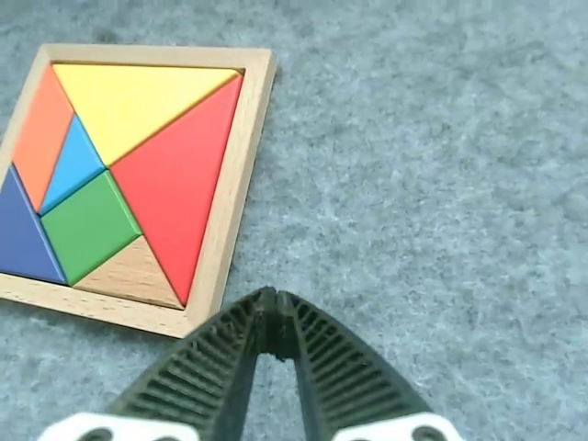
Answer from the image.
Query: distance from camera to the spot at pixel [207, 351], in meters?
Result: 0.095 m
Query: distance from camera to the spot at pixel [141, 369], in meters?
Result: 0.156 m
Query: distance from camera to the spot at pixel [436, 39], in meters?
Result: 0.169 m
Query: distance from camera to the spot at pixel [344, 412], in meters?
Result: 0.080 m
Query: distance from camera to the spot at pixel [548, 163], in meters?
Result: 0.147 m
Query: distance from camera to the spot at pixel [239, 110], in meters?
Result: 0.168 m
